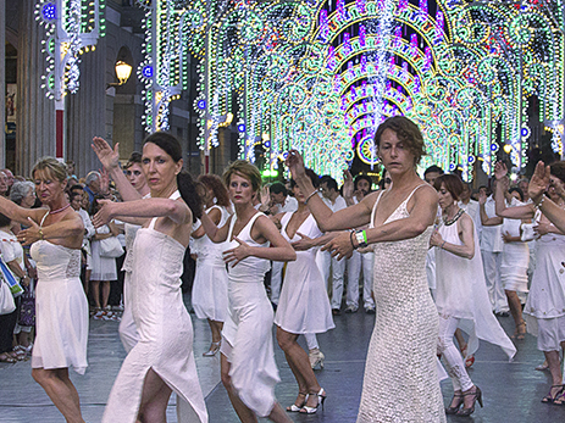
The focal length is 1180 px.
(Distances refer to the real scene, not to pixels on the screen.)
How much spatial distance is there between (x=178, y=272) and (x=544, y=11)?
31762 mm

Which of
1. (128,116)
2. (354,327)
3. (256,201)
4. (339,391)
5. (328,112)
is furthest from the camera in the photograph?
(328,112)

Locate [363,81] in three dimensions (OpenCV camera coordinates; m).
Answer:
(5.37, -8.72, 78.73)

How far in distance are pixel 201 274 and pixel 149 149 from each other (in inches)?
306

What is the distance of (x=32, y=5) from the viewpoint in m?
24.0

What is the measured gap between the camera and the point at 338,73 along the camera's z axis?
6812 centimetres

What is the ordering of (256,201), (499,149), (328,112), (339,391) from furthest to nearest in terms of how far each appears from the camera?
1. (328,112)
2. (499,149)
3. (339,391)
4. (256,201)

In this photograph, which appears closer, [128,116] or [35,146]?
[35,146]

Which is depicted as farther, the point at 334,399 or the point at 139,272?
the point at 334,399

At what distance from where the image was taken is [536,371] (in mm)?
12575

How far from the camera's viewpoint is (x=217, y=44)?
36044mm

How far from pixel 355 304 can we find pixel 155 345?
1386cm

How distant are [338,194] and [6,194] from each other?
28.5ft

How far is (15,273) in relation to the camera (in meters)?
14.2

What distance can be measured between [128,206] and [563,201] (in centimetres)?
351

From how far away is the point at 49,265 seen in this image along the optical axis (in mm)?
8635

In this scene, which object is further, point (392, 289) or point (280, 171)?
point (280, 171)

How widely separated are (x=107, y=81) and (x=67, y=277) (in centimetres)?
2842

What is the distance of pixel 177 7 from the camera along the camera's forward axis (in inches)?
1131

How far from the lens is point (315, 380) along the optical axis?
33.2ft

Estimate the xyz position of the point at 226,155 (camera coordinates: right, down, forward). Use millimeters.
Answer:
(-2878, -2901, 61527)

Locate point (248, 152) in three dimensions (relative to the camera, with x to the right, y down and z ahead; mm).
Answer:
(-1129, -1955, 39688)

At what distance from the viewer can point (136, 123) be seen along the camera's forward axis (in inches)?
1543
